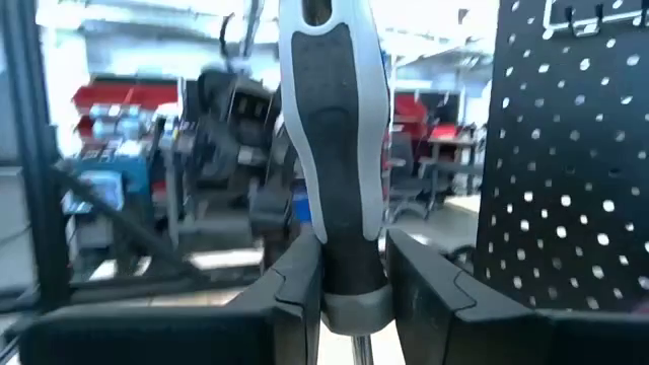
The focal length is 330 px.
deeper object, the grey-and-black-handled screwdriver at (335, 152) vs the spot at pixel (419, 76) = The spot at pixel (419, 76)
camera distance the spot at pixel (399, 201) minus the spot at pixel (127, 117) = 179.0 centimetres
larger camera distance the spot at pixel (579, 89) or the spot at pixel (506, 214) = The spot at pixel (506, 214)
camera-to-spot at pixel (445, 156) distance = 398.0 centimetres
the spot at pixel (633, 171) z distance from camera = 22.6 centimetres
3D dist the grey-and-black-handled screwdriver at (335, 152) to the spot at pixel (399, 201) = 392.5 centimetres
range the spot at pixel (419, 76) to the spot at pixel (579, 89) = 458.6 centimetres
distance the spot at pixel (506, 214) to the spot at pixel (445, 156) = 393.7 centimetres
